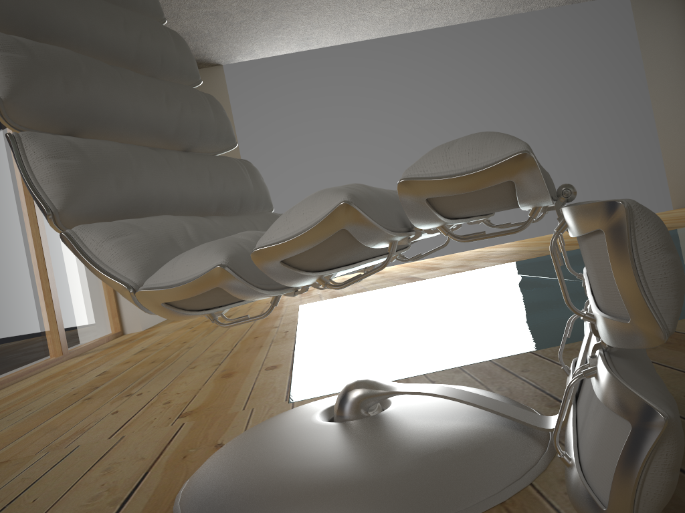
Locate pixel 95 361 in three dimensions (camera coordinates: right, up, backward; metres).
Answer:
(-1.17, -0.58, -2.81)

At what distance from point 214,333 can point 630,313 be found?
2.69 m

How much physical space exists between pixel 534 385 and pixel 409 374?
324 mm

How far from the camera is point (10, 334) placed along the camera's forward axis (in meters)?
2.65

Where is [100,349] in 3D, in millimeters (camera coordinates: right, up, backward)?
(-1378, -629, -3379)

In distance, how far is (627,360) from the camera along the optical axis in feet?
2.02

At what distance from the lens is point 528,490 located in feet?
2.15

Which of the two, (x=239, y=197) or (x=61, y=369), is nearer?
(x=239, y=197)

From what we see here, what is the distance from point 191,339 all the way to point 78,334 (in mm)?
906

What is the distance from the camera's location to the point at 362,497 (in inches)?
25.5

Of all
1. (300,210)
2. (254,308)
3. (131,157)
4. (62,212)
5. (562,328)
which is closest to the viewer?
(300,210)

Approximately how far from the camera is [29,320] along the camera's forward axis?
2.85m

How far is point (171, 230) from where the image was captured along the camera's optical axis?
759 mm

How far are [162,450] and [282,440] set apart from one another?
0.39 m

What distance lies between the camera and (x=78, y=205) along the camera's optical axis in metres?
0.72

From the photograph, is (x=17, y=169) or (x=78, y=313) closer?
(x=17, y=169)

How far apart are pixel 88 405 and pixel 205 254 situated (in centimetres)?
129

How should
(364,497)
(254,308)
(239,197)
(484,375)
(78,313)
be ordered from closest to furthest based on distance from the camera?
(364,497), (239,197), (484,375), (78,313), (254,308)

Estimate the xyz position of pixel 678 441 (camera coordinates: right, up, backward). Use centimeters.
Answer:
(28, -17, -49)

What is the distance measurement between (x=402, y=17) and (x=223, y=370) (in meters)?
4.97

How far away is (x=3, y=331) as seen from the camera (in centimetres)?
259

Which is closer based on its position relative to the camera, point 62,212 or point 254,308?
point 62,212

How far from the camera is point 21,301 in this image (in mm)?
2805
